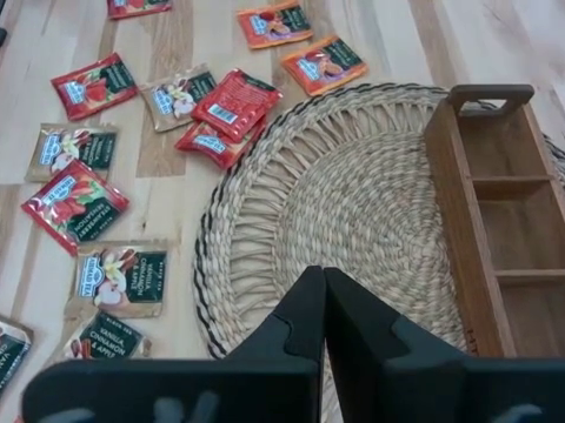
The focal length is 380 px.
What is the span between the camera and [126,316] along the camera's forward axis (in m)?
0.302

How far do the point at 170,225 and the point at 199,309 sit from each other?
8.2 centimetres

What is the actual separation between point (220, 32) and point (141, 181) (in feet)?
0.686

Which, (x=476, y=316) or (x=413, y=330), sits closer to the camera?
(x=413, y=330)

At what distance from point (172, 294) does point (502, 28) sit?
475 millimetres

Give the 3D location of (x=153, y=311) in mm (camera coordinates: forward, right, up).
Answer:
(304, -103, -80)

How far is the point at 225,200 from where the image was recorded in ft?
1.128

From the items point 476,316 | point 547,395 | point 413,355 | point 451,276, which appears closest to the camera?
point 547,395

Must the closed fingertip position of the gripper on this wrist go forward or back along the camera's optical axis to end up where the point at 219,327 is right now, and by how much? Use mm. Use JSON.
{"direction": "forward", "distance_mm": 187}

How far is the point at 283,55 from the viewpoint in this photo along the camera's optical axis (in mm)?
430

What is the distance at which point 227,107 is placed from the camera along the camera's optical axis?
0.383 metres

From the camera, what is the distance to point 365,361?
0.067 m

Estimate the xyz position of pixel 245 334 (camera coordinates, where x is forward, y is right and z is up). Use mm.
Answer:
(294, -29, -95)

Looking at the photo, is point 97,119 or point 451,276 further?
point 97,119

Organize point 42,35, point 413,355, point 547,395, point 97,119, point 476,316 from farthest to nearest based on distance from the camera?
point 42,35 → point 97,119 → point 476,316 → point 413,355 → point 547,395

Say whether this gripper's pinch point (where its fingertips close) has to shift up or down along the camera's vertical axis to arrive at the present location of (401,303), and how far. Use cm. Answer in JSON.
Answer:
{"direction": "down", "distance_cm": 5.5}

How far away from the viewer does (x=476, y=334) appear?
27.9 centimetres

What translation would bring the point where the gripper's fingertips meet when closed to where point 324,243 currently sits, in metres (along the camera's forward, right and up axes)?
(0.220, 0.024, -0.008)

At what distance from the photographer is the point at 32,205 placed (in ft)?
1.114

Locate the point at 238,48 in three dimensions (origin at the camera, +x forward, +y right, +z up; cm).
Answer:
(43.3, -5.0, 18.4)

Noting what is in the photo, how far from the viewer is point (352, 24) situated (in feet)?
1.488

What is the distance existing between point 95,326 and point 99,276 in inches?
1.56

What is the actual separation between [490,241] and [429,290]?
0.227 ft

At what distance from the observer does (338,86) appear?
0.410 metres

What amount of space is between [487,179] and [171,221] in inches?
10.55

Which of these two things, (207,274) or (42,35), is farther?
(42,35)

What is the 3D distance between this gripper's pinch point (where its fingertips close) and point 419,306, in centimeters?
22.5
